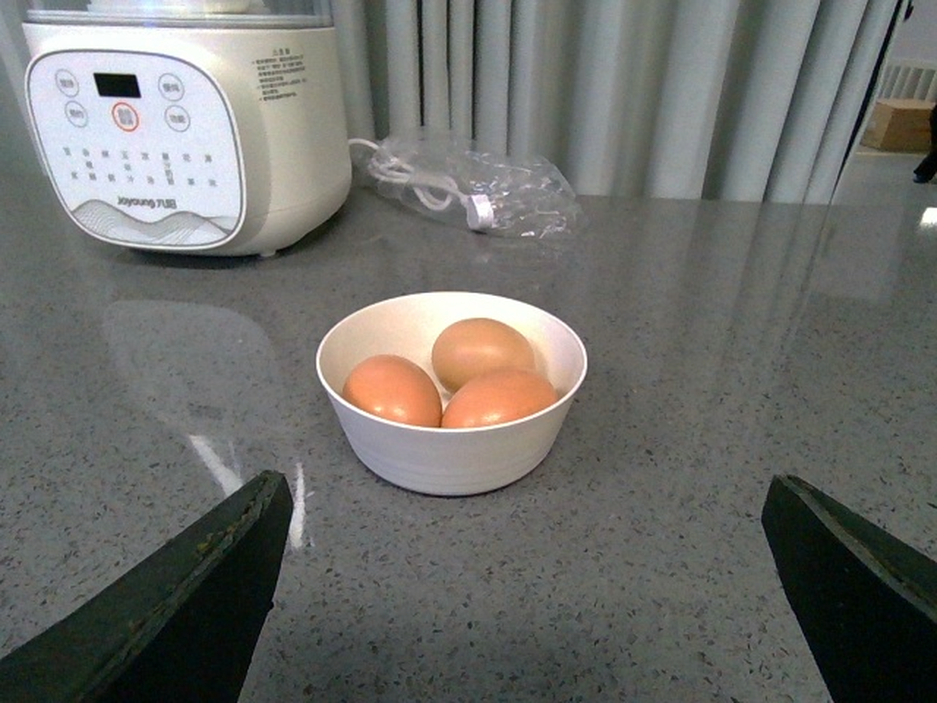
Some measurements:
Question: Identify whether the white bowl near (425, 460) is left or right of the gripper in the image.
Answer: left

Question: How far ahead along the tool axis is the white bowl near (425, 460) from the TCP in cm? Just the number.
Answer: 9.9

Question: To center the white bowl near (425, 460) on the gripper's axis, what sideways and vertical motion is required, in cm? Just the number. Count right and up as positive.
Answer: -2.5, -7.6

